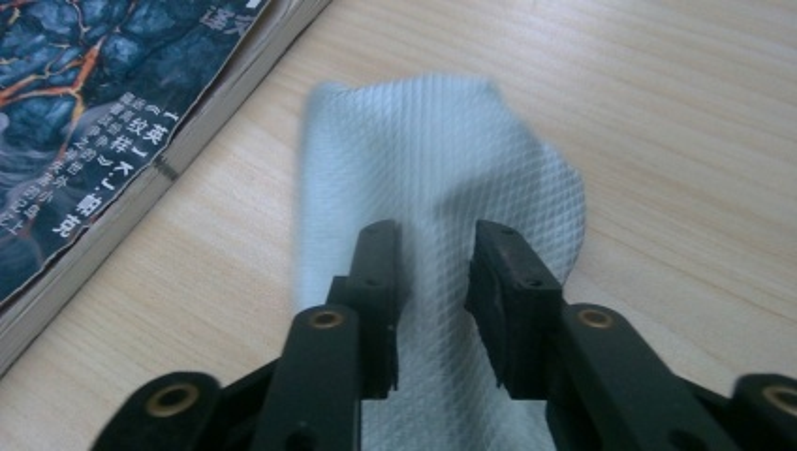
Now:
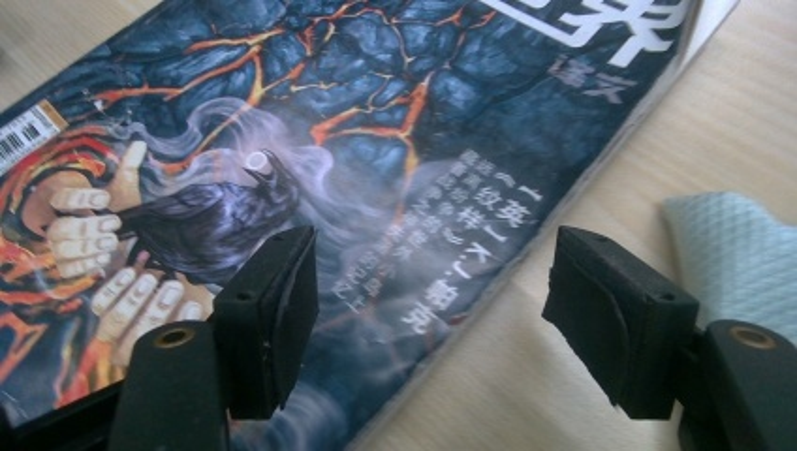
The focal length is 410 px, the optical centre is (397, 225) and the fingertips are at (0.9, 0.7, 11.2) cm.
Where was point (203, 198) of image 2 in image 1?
out of view
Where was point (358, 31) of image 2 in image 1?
[41, 11]
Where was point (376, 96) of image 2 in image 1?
[53, 63]
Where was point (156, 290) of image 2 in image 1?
out of view
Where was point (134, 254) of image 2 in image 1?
out of view
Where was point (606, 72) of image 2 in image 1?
[242, 14]
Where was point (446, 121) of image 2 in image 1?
[111, 74]
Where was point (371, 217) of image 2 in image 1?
[37, 158]
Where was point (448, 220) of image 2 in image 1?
[102, 149]
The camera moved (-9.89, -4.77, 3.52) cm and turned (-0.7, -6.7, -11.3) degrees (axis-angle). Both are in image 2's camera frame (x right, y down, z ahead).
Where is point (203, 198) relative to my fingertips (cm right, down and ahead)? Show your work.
In image 1: out of view, so can't triangulate
Depth: about 13.5 cm
Right of the camera = (x - centre x) * depth / focal length = (203 - 397) * 13.5 / 410 = -6.4 cm
Down from the camera = (y - centre y) * depth / focal length = (198 - 225) * 13.5 / 410 = -0.9 cm
From the fingertips = (right, down, depth) - fingertips = (-6.4, -0.9, 13.5) - (0.9, 0.7, 11.2) = (-7.3, -1.6, 2.3) cm
Between the fingers? no
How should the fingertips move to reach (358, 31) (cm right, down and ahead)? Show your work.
In image 1: (41, 11)
Lens distortion: small
With the camera's turn undone = (41, 11) rotated by (0.7, 6.7, 11.3) degrees = (159, -34)
Shift in x = 159 - 358 = -199 px
Pixels from centre = 159 - 397 = -238 px
Depth = (focal length * move right - pixels from centre * move ahead) / shift = (410 * (-9.89) - (-238) * 3.52) / (-199) = (-4054.9 - (-837.76)) / (-199) = -3217.14 / (-199) = 16.2 cm
Right of the camera = (x - centre x) * depth / focal length = (358 - 397) * 16.2 / 410 = -1.5 cm
Down from the camera = (y - centre y) * depth / focal length = (31 - 225) * 16.2 / 410 = -7.7 cm
From the fingertips = (right, down, depth) - fingertips = (-1.5, -7.7, 16.2) - (0.9, 0.7, 11.2) = (-2.4, -8.4, 5.0) cm
Between the fingers? no
